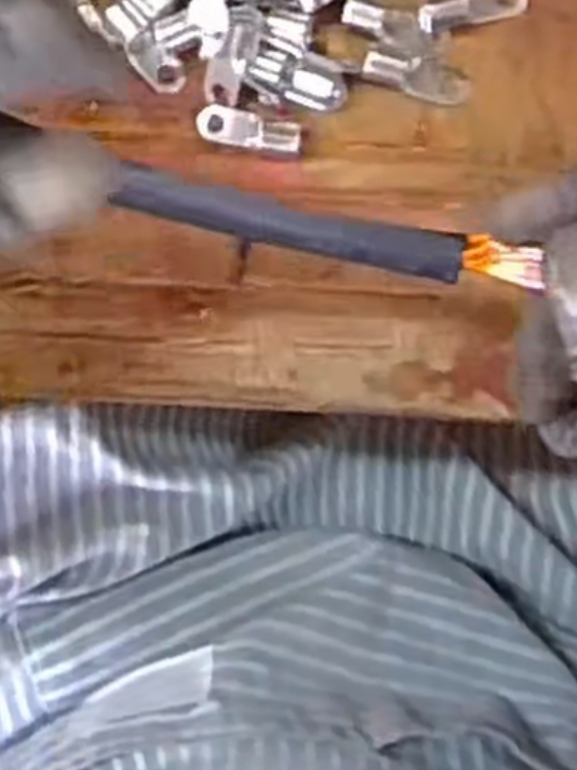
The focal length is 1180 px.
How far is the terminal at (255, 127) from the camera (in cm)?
35.9
